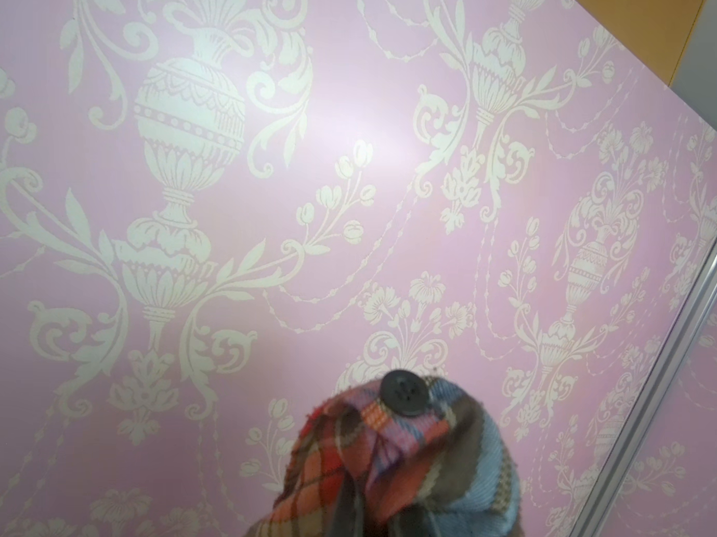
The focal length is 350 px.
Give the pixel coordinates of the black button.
(x=403, y=391)

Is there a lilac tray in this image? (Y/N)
N.

